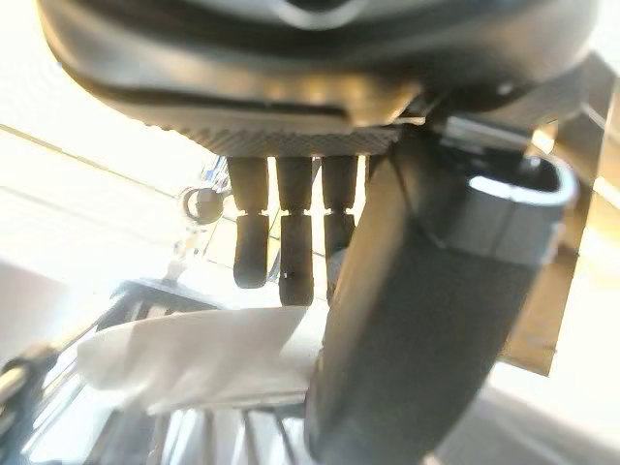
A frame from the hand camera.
Taking depth into account, pixel (x=182, y=135) and pixel (x=401, y=414) are 8 cm apart.
Pixel (x=72, y=36) appears at a camera distance of 4 cm.
The vector from pixel (x=388, y=400) to pixel (x=301, y=208) has a length of 10 cm.
The actual distance between pixel (x=72, y=36) and pixel (x=247, y=189) is close to 9 cm.
Of pixel (x=247, y=189) and pixel (x=401, y=414), the one farther from the camera is pixel (x=247, y=189).
Comparing pixel (x=301, y=208) with pixel (x=388, y=400), the object at greater depth is pixel (x=301, y=208).
Between pixel (x=182, y=135) and pixel (x=553, y=38), the one closer to the camera is pixel (x=553, y=38).
